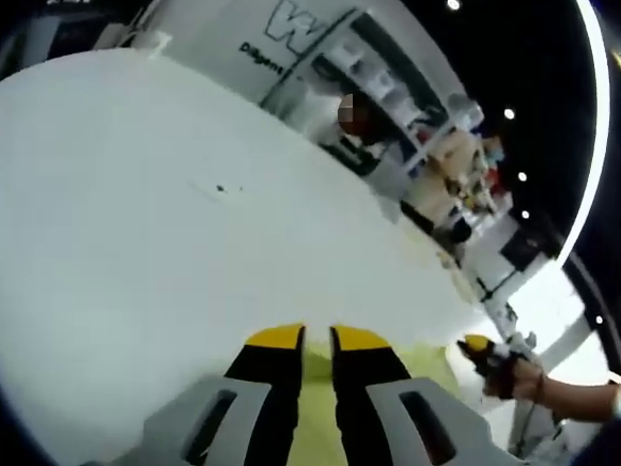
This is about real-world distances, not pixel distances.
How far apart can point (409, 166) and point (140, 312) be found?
8.167 feet

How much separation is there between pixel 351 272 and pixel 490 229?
5286 millimetres

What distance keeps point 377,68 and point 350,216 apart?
1.802m

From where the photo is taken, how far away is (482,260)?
3.748m

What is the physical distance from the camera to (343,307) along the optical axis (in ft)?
0.857

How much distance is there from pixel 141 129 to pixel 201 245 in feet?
0.638

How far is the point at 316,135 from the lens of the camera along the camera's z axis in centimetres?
119.7

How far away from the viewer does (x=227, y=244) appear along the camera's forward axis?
0.208m

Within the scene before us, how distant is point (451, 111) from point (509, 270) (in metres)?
3.521

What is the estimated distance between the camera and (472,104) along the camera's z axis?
1.802 metres

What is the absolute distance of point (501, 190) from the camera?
3622 mm

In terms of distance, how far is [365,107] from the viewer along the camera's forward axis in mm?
1123

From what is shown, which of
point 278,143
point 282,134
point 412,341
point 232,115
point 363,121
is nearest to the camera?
point 412,341

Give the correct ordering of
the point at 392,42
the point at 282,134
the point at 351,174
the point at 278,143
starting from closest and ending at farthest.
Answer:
the point at 278,143, the point at 282,134, the point at 351,174, the point at 392,42

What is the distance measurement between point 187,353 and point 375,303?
26.8 centimetres

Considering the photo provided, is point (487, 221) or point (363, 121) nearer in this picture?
point (363, 121)

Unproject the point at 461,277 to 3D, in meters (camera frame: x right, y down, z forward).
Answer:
(1.029, 0.314, 1.292)

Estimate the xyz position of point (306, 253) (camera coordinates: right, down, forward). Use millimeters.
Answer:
(-5, 26, 288)

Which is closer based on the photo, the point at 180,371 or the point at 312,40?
the point at 180,371

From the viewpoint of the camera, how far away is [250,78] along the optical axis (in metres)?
1.864

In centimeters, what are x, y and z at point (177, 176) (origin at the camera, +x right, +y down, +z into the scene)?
(-14.8, -6.1, 21.7)

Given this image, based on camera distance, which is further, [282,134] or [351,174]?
[351,174]

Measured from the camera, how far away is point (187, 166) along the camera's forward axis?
0.788ft
